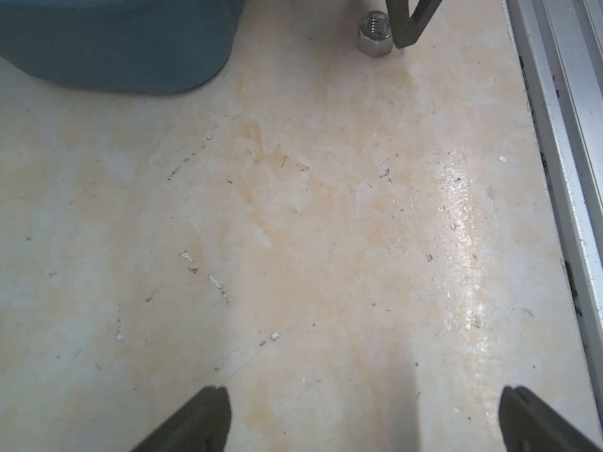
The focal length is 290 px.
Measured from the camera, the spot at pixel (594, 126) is 6.0 inches away.
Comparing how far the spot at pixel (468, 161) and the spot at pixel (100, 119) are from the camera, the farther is the spot at pixel (100, 119).
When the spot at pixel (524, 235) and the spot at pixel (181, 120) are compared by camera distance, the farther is the spot at pixel (181, 120).
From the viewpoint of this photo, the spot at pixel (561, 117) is 6.2 inches away.
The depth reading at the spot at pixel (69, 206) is 7.6 inches.
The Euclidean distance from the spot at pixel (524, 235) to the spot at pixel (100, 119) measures 10.2 inches.
